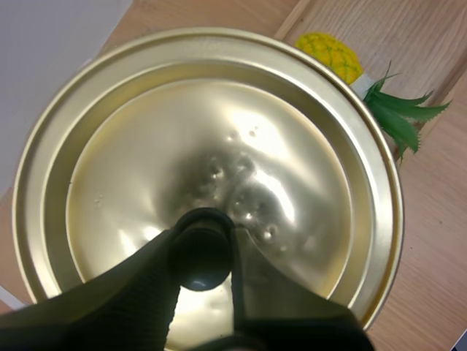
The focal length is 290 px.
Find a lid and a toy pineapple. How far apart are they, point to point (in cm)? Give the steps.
Lid: at (190, 118), depth ≈ 14.9 cm
Toy pineapple: at (395, 113), depth ≈ 21.6 cm
Offset across the image ≈ 14.6 cm
Depth offset = 21.6 − 14.9 = 6.7 cm
Total distance = √(offset across the image² + depth offset²) = √(14.6² + 6.7²) = 16.1 cm
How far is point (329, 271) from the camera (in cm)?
15.3
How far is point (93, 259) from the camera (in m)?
0.152
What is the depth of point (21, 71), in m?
0.291
